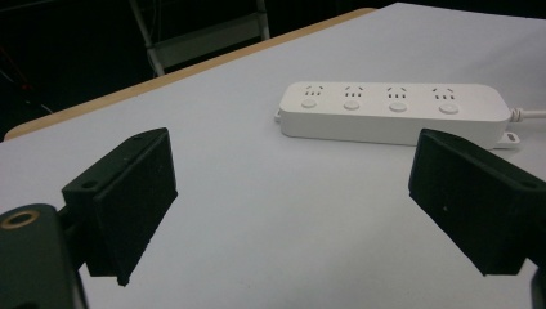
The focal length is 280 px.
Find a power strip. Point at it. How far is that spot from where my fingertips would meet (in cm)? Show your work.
Where the fingertips would meet: at (298, 159), depth ≈ 11.2 cm
Power strip: at (393, 112), depth ≈ 25.9 cm
Ahead = object depth − fingertip depth = 25.9 − 11.2 = 14.7 cm
Right of the fingertips ≈ 10.2 cm
Down from the fingertips ≈ -4.1 cm
Total distance = √(ahead² + right² + down²) = √(14.7² + 10.2² + (-4.1)²) = 18.4 cm
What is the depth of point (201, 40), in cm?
149.5
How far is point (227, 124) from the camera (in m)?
0.343
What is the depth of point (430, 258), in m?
0.181
